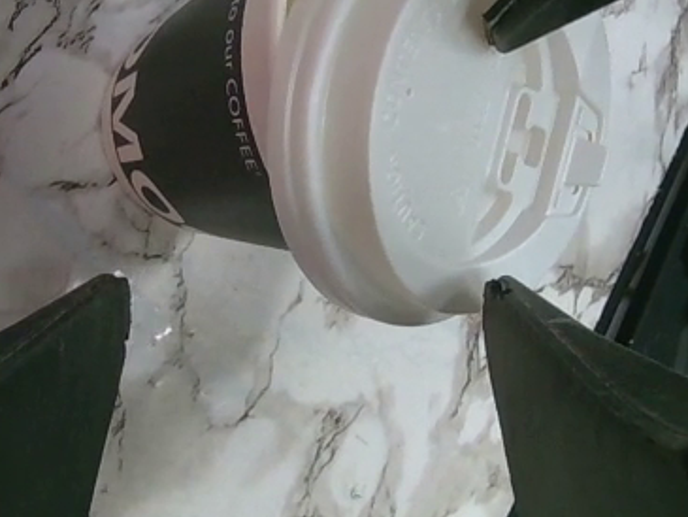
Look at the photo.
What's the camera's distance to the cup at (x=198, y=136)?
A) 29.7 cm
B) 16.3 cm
B
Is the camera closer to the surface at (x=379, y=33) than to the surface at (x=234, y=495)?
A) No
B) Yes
B
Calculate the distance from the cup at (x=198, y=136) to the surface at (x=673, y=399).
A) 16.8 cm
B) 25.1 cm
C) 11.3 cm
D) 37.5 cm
C
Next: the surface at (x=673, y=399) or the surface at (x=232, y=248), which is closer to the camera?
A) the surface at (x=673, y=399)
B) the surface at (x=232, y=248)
A
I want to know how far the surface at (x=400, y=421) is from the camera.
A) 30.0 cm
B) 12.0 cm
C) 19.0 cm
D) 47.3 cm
A
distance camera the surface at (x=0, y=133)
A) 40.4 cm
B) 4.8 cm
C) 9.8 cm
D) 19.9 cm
D
